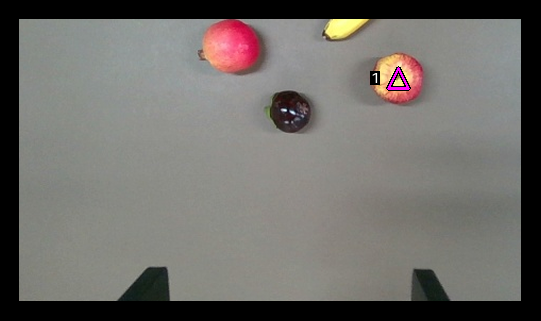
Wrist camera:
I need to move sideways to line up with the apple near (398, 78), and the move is 12 cm to the right.
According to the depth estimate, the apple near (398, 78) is 56 cm from the camera.
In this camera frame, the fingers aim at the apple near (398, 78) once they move up.
